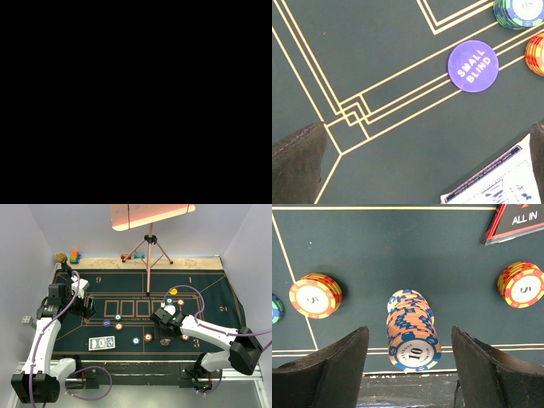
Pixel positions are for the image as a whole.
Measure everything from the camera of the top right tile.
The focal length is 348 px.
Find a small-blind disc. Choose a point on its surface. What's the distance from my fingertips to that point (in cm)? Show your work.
Where the fingertips would meet: at (427, 131), depth ≈ 14.8 cm
Small-blind disc: at (472, 64), depth ≈ 31.6 cm
Forward = object depth − fingertip depth = 31.6 − 14.8 = 16.8 cm
Right of the fingertips ≈ 3.2 cm
Down from the fingertips ≈ -3.3 cm
Straight-line distance = √(forward² + right² + down²) = √(16.8² + 3.2² + (-3.3)²) = 17.4 cm
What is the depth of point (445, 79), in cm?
31.6
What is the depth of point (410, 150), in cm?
31.3
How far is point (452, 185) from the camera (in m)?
0.319
